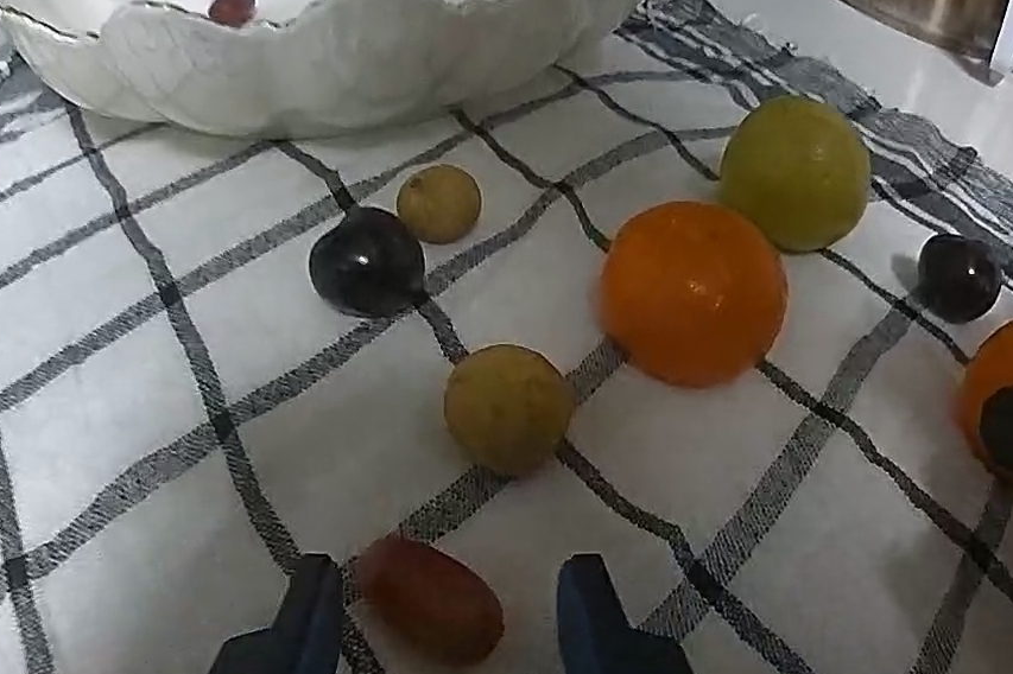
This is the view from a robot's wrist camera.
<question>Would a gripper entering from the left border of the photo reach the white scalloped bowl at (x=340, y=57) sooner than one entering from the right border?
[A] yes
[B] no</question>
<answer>A</answer>
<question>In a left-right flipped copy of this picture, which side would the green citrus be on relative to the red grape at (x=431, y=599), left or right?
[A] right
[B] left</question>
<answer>B</answer>
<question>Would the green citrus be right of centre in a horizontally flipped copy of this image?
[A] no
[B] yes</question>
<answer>A</answer>
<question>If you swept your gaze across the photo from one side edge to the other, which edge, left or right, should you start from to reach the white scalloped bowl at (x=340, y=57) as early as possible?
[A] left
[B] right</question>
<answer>A</answer>
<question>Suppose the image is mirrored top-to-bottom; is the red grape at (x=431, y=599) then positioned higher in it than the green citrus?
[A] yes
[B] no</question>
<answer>A</answer>
